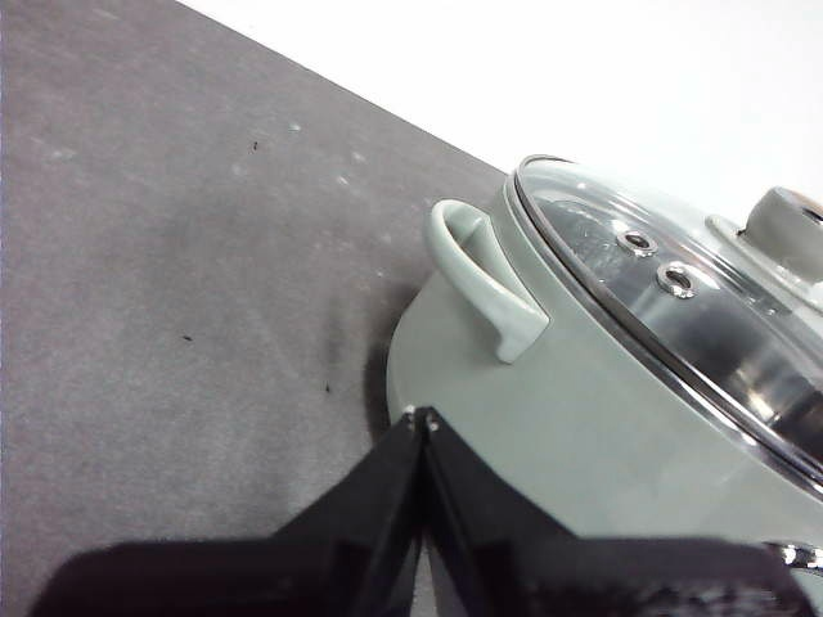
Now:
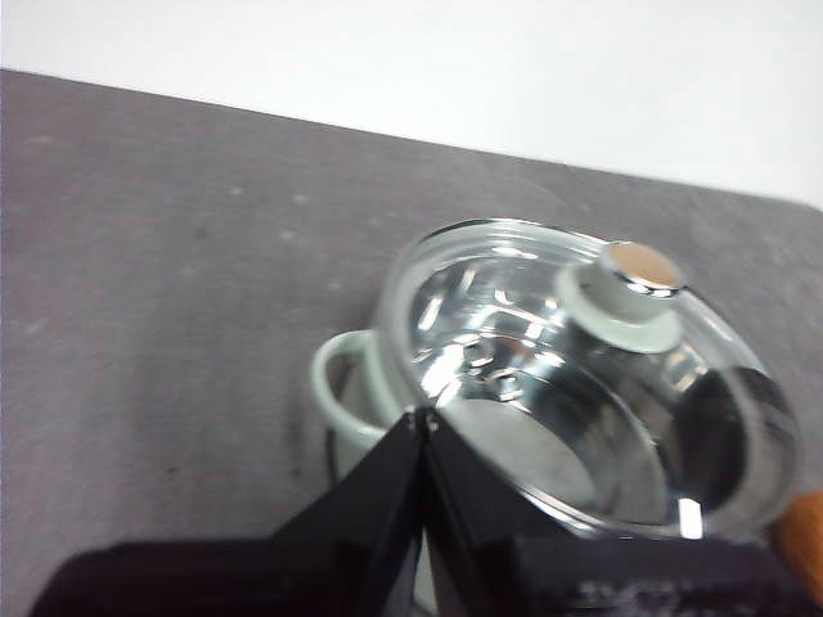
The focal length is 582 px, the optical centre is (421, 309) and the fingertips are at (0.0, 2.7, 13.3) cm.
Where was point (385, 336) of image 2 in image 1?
[501, 226]
